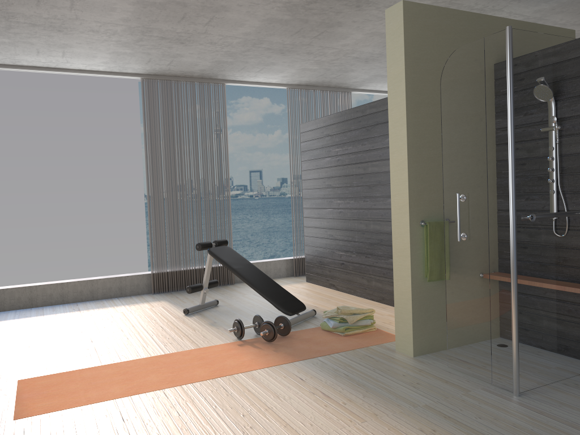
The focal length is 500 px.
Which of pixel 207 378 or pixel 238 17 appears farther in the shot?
pixel 238 17

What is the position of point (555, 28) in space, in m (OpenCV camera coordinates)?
(2.23, -1.59, 4.21)

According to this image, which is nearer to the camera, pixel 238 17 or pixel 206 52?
pixel 238 17

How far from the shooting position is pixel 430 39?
360 centimetres

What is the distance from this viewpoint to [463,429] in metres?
2.49

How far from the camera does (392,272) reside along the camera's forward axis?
5.17m

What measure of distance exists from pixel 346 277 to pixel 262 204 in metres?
30.4

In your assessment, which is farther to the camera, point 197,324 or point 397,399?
point 197,324

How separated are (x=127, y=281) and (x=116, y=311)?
0.89 meters

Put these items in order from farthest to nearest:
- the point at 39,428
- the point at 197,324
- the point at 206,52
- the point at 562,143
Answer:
1. the point at 206,52
2. the point at 197,324
3. the point at 562,143
4. the point at 39,428

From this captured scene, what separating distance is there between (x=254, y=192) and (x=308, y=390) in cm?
3334

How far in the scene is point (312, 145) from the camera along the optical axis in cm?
650

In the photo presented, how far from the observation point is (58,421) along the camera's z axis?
9.11 feet

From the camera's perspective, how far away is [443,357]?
3.56 meters

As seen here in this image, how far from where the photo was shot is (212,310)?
5343mm

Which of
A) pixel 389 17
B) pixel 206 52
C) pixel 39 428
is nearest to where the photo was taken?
pixel 39 428

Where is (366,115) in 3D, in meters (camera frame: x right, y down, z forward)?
(0.83, -1.10, 5.42)

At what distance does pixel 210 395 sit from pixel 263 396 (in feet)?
1.09

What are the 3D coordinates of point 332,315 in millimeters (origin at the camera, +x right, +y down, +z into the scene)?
(361, 841, 4299)

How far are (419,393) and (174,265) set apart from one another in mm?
4240

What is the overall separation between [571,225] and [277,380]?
2.06m

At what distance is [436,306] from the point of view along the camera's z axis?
3683 millimetres

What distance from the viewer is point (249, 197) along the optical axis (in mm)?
36229
